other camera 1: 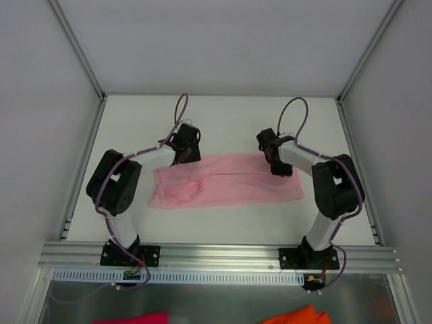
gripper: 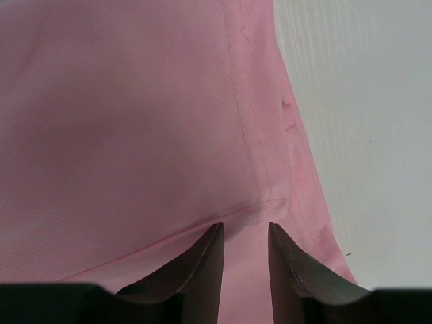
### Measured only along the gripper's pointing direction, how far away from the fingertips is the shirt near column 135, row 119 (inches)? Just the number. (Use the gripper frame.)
1.0

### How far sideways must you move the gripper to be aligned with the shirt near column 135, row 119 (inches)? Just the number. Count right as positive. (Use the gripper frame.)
-1.8

